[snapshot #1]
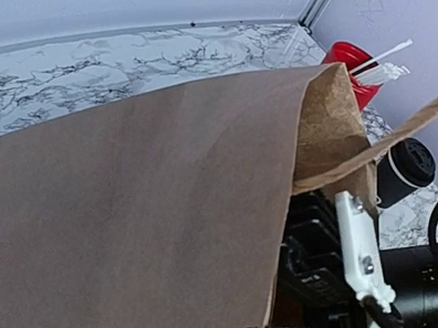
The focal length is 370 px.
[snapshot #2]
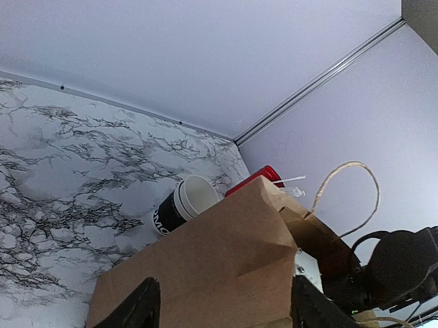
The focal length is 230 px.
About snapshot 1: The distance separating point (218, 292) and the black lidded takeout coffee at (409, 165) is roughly 50.1 cm.
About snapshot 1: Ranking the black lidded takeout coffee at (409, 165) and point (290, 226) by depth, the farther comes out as the black lidded takeout coffee at (409, 165).
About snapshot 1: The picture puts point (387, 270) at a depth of 17.6 cm.
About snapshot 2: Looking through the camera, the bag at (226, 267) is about 15.6 cm away.
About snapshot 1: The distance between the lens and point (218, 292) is 10.9 cm.
